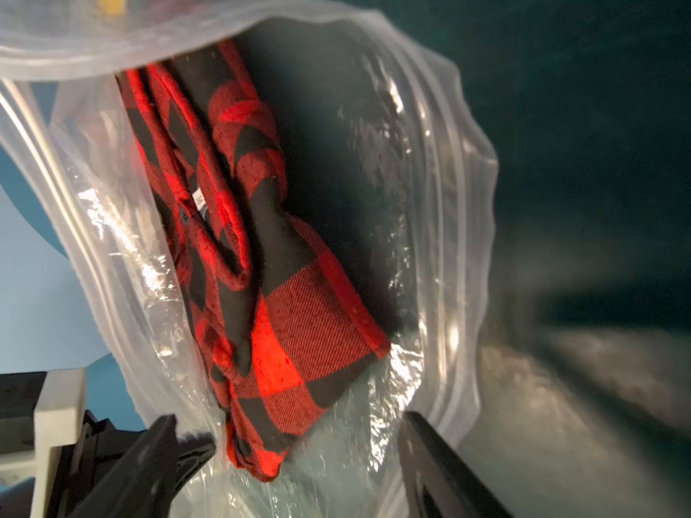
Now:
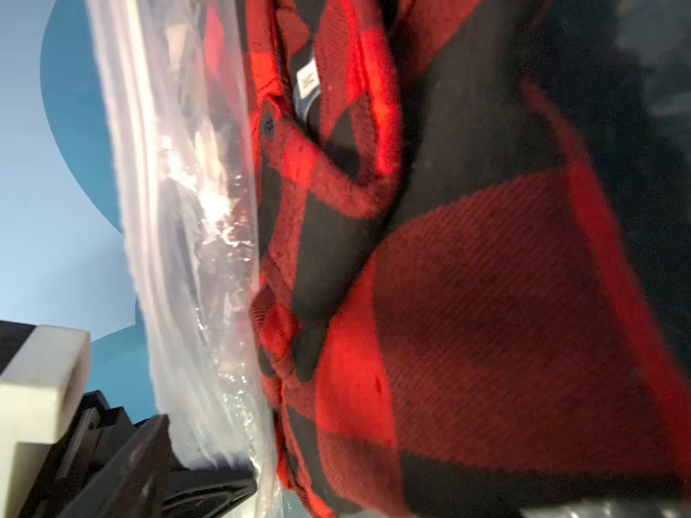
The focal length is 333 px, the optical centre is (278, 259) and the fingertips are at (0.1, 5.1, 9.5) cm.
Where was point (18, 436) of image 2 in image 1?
[51, 443]
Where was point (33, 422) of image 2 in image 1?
[61, 432]
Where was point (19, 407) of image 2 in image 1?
[50, 424]
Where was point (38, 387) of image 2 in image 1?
[62, 408]
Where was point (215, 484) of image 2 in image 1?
[187, 451]
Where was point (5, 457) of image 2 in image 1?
[43, 459]
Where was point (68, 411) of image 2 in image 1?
[80, 422]
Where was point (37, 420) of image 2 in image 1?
[63, 430]
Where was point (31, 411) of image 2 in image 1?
[58, 425]
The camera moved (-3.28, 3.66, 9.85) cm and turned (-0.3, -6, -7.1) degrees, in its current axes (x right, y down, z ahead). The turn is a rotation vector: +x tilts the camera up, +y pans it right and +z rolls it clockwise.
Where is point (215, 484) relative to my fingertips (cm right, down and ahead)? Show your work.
In image 1: (187, 451)
Lens distortion: small, but non-square pixels can throw off triangulation
Depth ≈ 16.7 cm
Right of the camera ≈ -3.2 cm
Down from the camera ≈ 10.6 cm
Offset = (right, down, depth) - fingertips = (-3.2, 10.6, 16.7) - (0.1, 5.1, 9.5) = (-3.3, 5.5, 7.2) cm
If I closed now, would that point be between the fingertips? no
